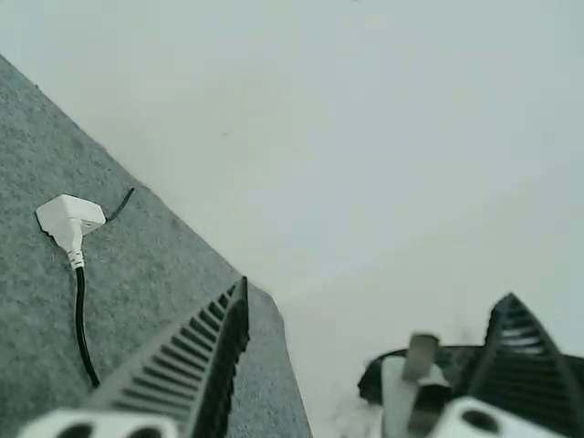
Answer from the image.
How far does the camera sit from the plug @ x=66, y=219? 320 millimeters.
depth of the spot at pixel x=119, y=67 420 millimeters.
I want the one farther from the camera, the spot at pixel x=72, y=93 or the spot at pixel x=270, y=244. The spot at pixel x=270, y=244.
Not the pixel distance, the real one: how far is the plug @ x=66, y=219 from the spot at pixel x=255, y=57? 257 millimeters.
Camera distance of the spot at pixel x=204, y=328? 92 millimeters.
is the camera less than 180 millimeters away from the spot at pixel x=51, y=47
Return a boolean. False
